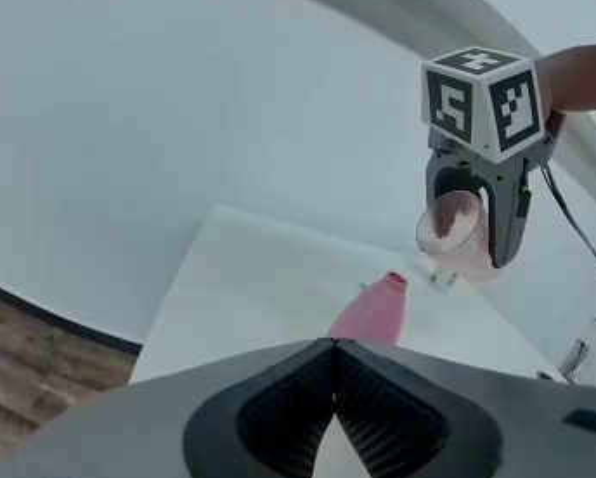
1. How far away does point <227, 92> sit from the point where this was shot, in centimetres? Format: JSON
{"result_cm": 58.3}
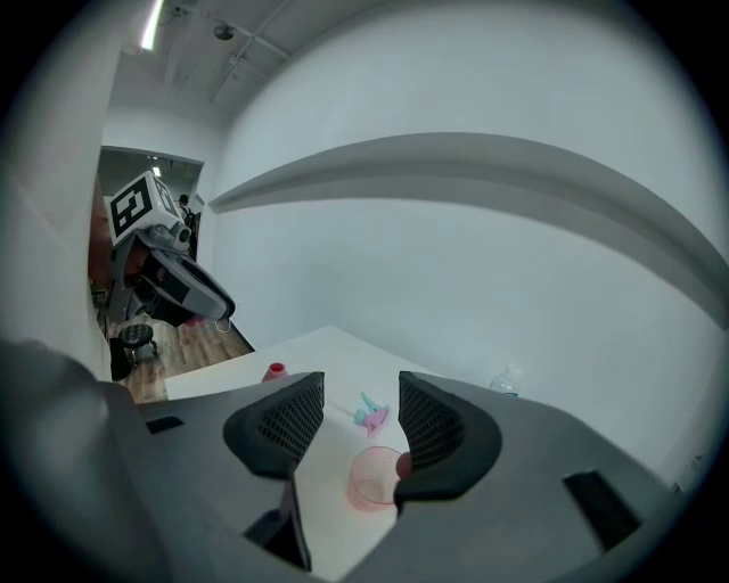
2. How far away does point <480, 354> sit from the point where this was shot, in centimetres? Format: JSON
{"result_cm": 47.5}
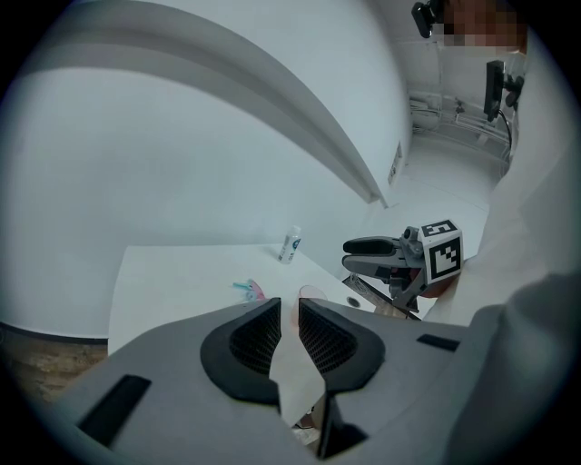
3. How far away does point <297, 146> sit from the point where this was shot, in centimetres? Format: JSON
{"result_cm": 64.3}
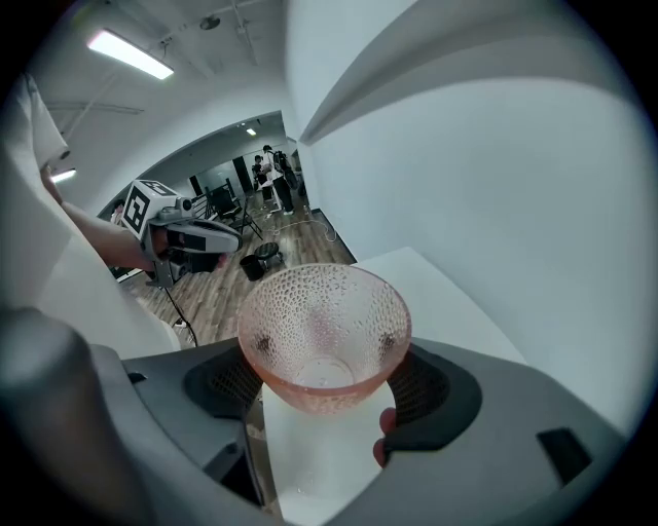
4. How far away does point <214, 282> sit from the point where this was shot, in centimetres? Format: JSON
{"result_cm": 196.6}
